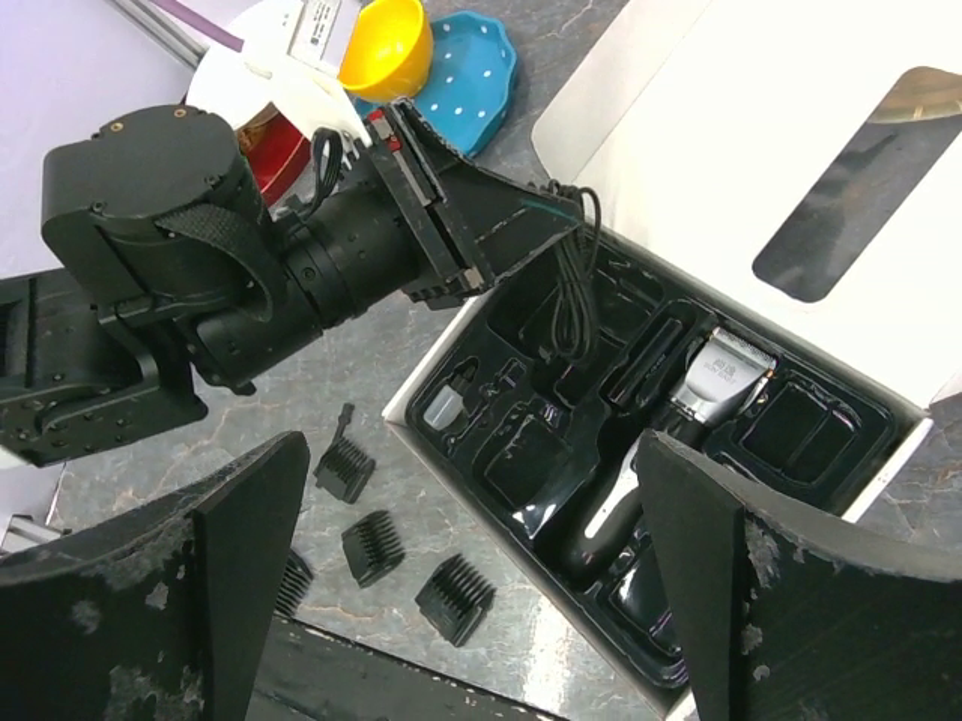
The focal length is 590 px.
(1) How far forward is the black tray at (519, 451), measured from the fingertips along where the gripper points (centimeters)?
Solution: roughly 13.4 cm
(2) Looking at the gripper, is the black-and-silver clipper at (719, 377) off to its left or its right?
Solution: right
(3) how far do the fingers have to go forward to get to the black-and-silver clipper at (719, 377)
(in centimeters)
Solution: roughly 14.2 cm
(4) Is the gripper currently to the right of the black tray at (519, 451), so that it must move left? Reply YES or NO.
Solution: NO
